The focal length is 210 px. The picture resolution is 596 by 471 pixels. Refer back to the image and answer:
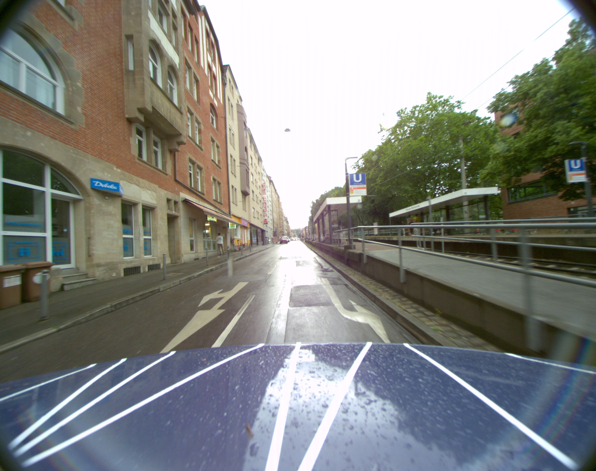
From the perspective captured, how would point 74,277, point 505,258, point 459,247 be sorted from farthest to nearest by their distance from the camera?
point 459,247
point 505,258
point 74,277

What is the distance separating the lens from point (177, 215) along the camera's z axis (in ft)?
39.2

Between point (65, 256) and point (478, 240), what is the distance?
61.9ft

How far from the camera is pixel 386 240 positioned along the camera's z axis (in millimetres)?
26710

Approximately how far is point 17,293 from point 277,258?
1234 cm

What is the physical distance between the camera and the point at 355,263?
25.6 feet

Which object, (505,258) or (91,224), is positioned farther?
(505,258)

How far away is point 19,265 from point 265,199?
44.8m

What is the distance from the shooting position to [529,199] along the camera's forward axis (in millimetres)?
25166

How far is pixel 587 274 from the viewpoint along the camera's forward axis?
6.17 meters

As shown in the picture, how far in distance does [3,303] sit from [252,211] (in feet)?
88.5

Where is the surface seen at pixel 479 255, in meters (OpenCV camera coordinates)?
(9.96, 0.97, 11.53)

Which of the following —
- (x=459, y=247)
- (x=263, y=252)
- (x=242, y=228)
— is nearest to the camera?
(x=459, y=247)

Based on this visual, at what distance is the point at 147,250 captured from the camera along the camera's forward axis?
9.91 metres

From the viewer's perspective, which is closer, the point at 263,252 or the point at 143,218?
the point at 143,218

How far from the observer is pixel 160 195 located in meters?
10.6

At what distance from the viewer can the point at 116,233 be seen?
25.7ft

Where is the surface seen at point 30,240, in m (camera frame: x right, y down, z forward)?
(-7.09, 0.07, 5.52)

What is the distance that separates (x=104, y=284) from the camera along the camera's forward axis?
7.16 metres

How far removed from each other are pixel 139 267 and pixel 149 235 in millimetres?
1819

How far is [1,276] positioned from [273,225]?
57847 mm

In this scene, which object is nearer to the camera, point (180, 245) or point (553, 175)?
point (180, 245)

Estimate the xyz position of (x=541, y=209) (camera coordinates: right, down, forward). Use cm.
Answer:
(2778, -320, 2400)
